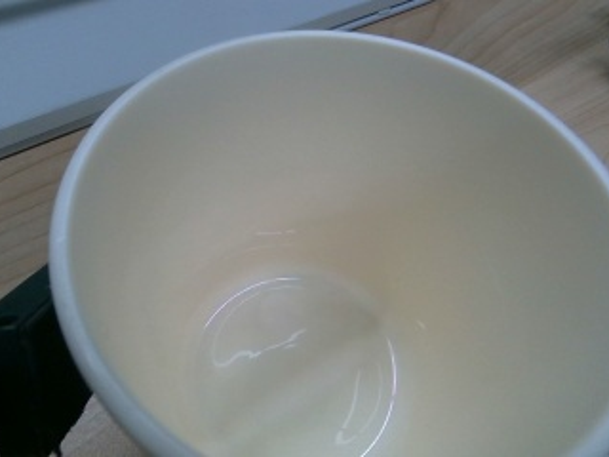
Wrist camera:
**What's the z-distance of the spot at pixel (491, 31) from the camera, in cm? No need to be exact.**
roughly 27 centimetres

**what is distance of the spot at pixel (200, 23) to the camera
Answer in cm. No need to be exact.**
roughly 22 centimetres

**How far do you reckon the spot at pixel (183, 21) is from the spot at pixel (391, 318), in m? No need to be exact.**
roughly 0.19 metres

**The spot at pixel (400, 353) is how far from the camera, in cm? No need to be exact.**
roughly 11 centimetres

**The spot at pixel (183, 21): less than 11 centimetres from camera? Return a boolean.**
false

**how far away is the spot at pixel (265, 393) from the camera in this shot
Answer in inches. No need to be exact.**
roughly 4 inches

